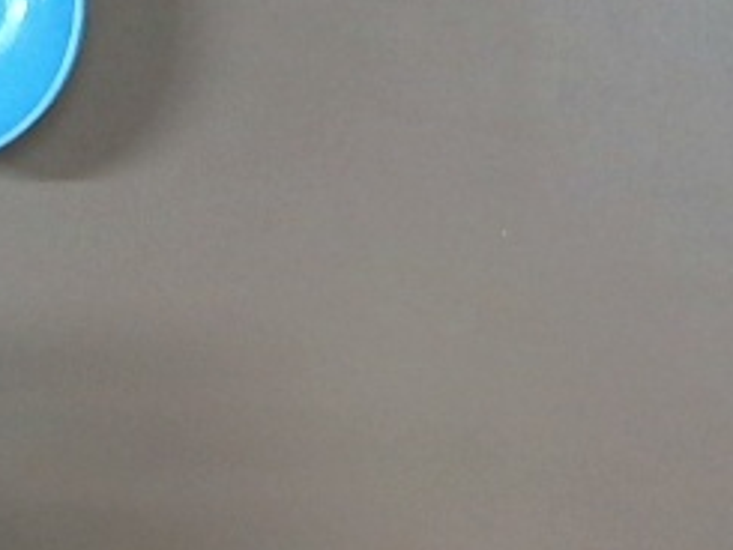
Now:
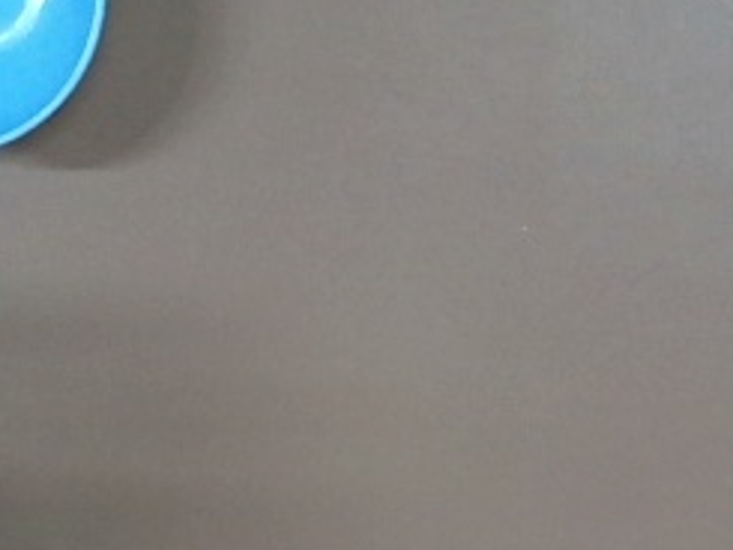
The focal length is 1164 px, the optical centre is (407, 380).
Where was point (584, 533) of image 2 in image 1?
[571, 536]
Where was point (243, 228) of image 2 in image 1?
[226, 237]
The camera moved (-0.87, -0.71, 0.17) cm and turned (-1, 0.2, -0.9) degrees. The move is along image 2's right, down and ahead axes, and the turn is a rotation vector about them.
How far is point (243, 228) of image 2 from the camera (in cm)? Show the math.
Match in image 1: (226, 237)
Lens distortion: small
Without the rotation = (226, 237) rotated by (1, -0.2, 0.9) degrees = (224, 213)
Disparity in x = 224 − 243 = -19 px
Pixels from centre = 224 − 407 = -183 px
Depth = (focal length × move right − pixels from centre × move ahead) ÷ disparity = (1164 × (-0.87) − (-183) × 0.17) ÷ (-19) = (-1012.68 − (-31.11)) ÷ (-19) = -981.57 ÷ (-19) = 51.7 cm
